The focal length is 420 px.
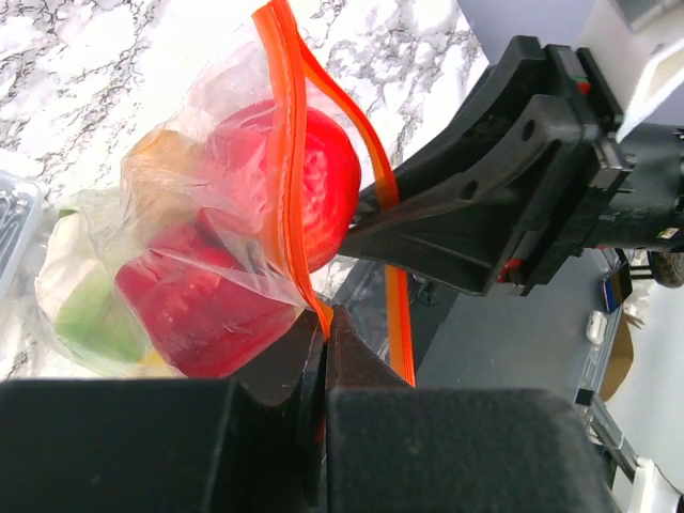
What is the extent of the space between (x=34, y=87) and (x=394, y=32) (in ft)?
1.264

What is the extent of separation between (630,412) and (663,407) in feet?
0.463

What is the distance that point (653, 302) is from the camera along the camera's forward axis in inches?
95.13

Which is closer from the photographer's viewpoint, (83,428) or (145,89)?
(83,428)

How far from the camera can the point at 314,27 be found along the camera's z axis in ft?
1.414

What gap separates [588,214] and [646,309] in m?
2.789

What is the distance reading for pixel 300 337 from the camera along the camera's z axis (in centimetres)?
10.6

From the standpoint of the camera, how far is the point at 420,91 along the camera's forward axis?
529mm

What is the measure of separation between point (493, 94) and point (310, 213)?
0.092 m

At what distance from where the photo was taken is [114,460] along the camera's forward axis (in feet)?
0.096

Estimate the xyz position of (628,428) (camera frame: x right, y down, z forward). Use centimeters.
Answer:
(140.4, 82.3, 204.5)

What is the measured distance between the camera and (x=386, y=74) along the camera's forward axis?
49.2 cm

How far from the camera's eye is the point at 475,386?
22.36 inches

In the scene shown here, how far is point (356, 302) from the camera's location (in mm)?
449

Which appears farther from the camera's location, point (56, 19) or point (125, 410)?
point (56, 19)

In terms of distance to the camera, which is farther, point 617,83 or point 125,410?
point 617,83

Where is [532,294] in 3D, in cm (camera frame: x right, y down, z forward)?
(30.2, 5.3, 67.0)
